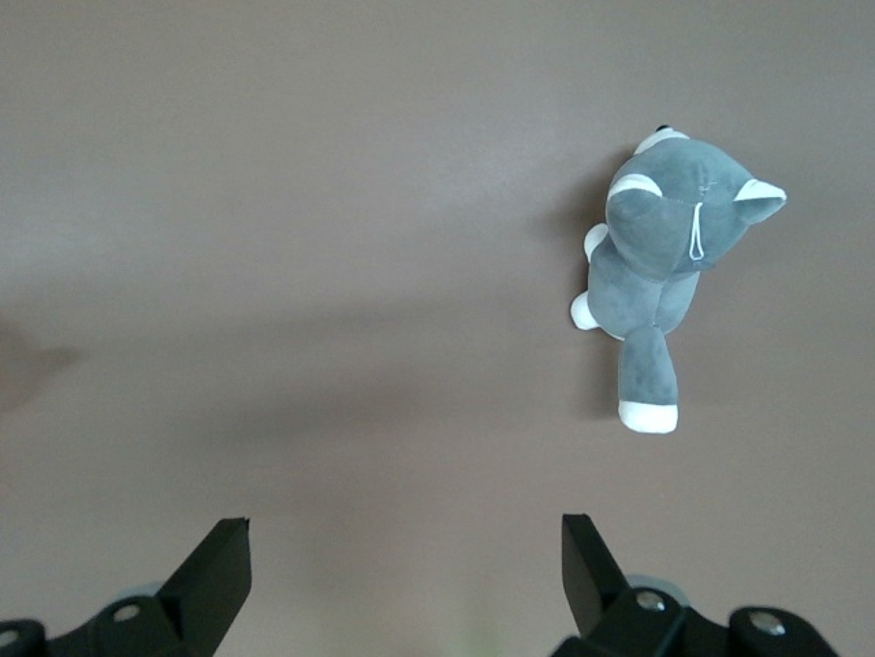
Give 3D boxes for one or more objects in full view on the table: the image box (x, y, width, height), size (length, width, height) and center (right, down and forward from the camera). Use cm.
gray plush toy: [571, 126, 215, 308]; [25.6, 12.3, 15.4]; [18.4, -4.5, 49.3] cm

